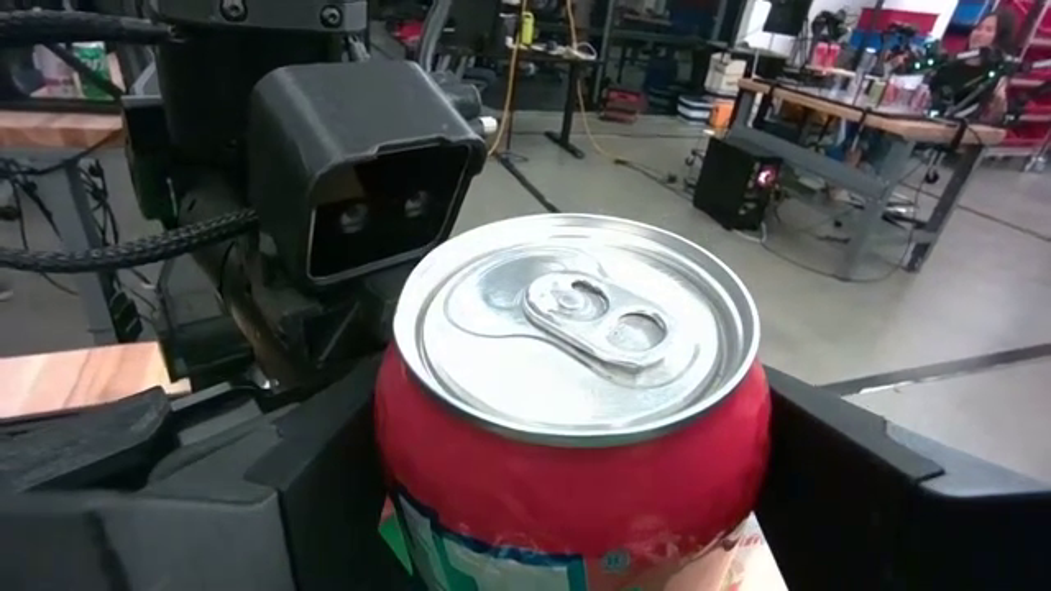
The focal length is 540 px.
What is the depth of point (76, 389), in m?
0.476
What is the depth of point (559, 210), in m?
3.244
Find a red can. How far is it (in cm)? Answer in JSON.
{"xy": [575, 394], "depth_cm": 7.0}
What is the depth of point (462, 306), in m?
0.081
